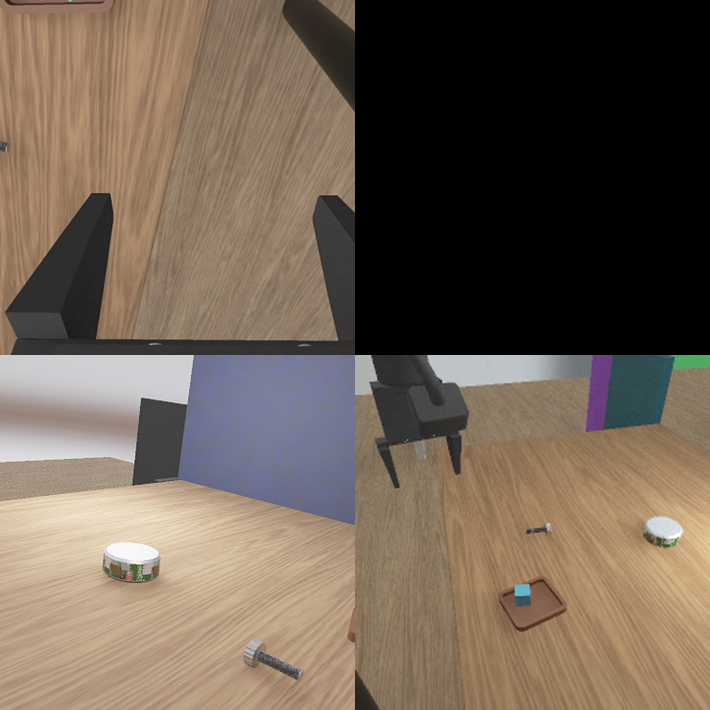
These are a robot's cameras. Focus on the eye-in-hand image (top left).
Prompt: What distance is point (177, 264) from the camera at? Roughly is fine.
Response: 1.7 m.

Prompt: I want to know how far point (229, 134) is from the camera. Roughly is fine.
Response: 1.3 m.

Prompt: How far does point (180, 324) lie from the point of view of this shot? Roughly is fine.
Response: 2.0 m.

Prompt: For this photo, is point (222, 81) or point (23, 76) closer to the camera?
Response: Point (23, 76).

Prompt: Quick one: depth of point (141, 313)? Roughly is fine.
Response: 1.9 m.

Prompt: Distance of point (190, 116) from the lens? Roughly is fine.
Response: 1.3 m.

